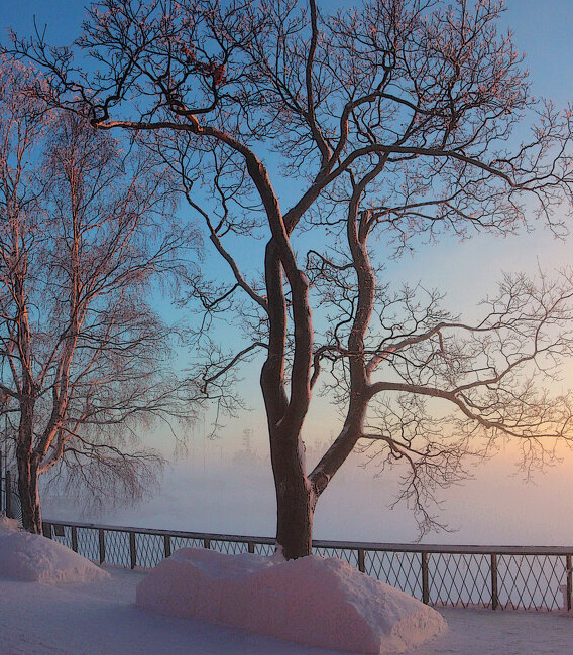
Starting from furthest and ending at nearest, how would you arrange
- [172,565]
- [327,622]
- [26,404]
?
[26,404], [172,565], [327,622]

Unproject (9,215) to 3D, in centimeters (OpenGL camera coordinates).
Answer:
(-512, 208, -1342)

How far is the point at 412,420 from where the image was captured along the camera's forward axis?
450 inches

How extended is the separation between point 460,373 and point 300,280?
312cm

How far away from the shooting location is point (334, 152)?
36.5ft

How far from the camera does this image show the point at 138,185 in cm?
1469

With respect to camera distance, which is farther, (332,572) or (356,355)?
(356,355)

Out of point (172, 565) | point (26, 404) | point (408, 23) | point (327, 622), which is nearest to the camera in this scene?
point (327, 622)

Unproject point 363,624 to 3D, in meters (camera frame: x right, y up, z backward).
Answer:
(0.70, -2.69, -6.72)

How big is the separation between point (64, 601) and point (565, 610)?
6757 millimetres

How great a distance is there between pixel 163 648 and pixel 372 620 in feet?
6.25

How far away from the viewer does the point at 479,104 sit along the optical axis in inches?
392

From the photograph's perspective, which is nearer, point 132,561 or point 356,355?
point 356,355

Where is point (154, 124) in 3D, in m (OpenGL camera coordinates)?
(-1.71, 2.64, -9.44)

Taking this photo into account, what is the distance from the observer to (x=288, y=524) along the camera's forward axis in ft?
33.1

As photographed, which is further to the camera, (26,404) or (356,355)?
(26,404)

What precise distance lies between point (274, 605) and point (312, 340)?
392cm

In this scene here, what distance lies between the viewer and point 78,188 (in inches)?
559

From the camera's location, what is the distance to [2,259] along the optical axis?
13.3m

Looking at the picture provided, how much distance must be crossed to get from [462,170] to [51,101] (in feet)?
21.9

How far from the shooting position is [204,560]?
8308 millimetres

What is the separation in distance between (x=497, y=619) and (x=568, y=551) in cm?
139

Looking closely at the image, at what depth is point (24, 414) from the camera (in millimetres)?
13061
